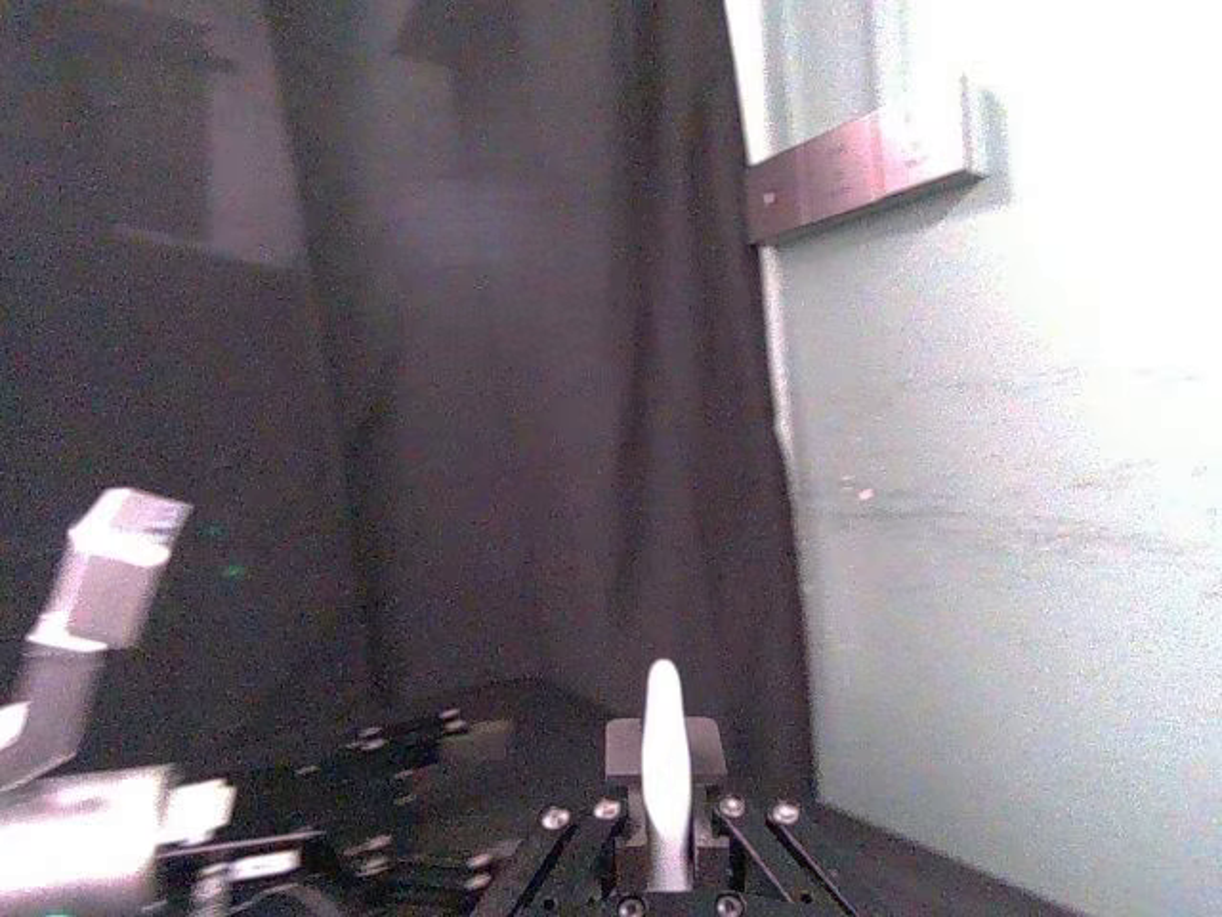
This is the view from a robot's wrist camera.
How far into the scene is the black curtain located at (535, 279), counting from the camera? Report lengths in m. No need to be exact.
It's roughly 0.82 metres from the lens.
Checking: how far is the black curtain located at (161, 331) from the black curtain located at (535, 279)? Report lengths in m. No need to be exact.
0.36 metres
